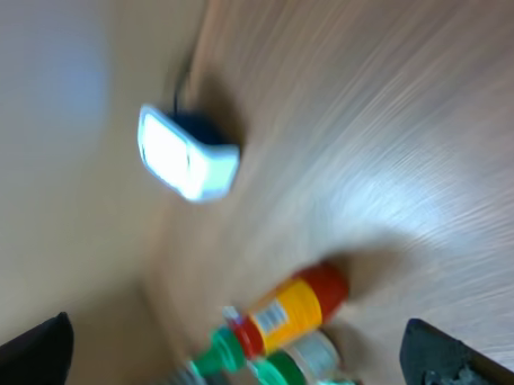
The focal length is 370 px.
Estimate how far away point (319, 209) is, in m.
0.394
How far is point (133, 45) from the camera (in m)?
0.432
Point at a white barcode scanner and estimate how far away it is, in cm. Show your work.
Location: (191, 158)
Endpoints: (140, 113), (230, 186)
Span in pixels = √((230 − 140)² + (186 − 113)²) = 116 px
Physical span ≈ 15.7 cm
Depth = focal length × physical span ÷ span in pixels = 370 × 15.7 ÷ 116 = 50.1 cm
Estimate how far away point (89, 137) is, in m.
0.520
